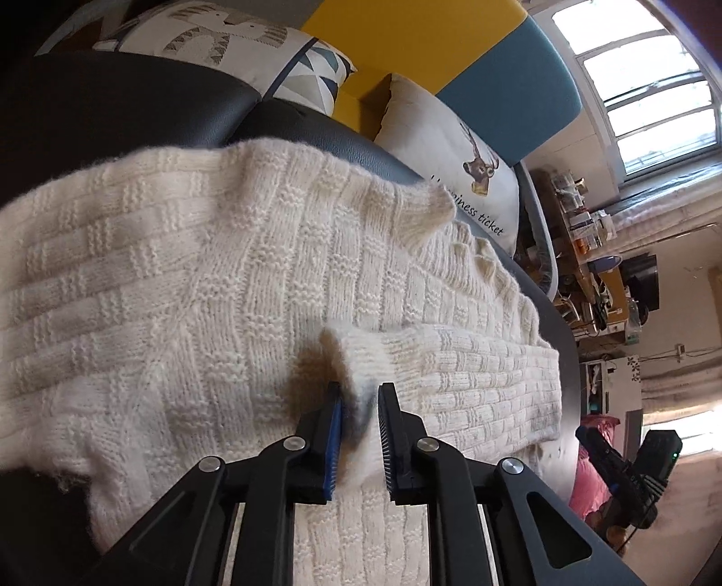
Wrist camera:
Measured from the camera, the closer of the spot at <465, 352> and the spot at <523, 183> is the spot at <465, 352>.
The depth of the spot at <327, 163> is one hundred forty-seven millimetres.
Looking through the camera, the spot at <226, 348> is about one hundred nine millimetres away.
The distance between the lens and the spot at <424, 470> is seventy-one millimetres.
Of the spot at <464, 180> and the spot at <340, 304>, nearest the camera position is the spot at <340, 304>.
